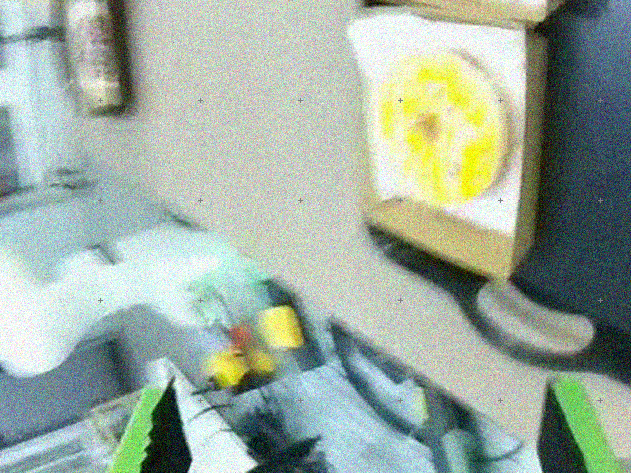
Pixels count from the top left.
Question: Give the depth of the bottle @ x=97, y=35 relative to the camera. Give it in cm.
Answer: 82.1

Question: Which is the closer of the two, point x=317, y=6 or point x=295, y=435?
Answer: point x=317, y=6

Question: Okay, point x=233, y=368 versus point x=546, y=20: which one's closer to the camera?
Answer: point x=546, y=20

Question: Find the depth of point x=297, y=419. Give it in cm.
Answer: 104.8

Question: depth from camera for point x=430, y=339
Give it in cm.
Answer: 50.4

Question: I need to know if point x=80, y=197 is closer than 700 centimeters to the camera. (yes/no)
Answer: yes

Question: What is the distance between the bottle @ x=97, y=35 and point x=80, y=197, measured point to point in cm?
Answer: 374.9

